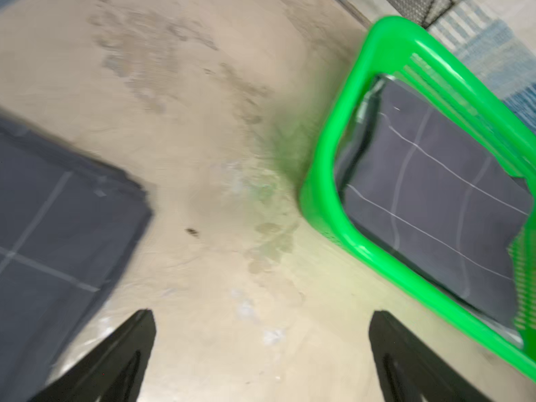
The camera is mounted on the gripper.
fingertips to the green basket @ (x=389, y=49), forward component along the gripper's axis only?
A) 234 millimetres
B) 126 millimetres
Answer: A
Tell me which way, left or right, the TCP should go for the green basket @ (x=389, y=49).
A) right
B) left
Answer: A
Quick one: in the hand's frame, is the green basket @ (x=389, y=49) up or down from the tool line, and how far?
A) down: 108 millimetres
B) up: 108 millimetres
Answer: B
